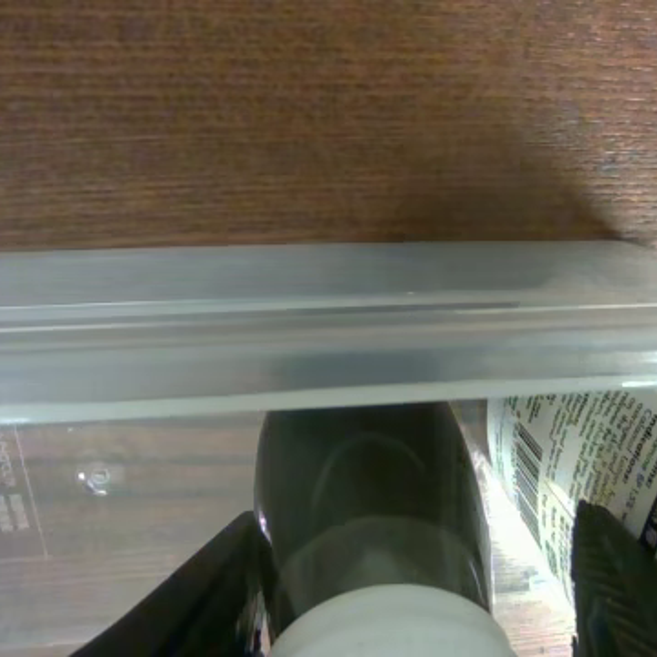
Prompt: Tell me the gap between the fingertips and the white cap.
[a] 1cm
[b] 3cm
Response: [b] 3cm

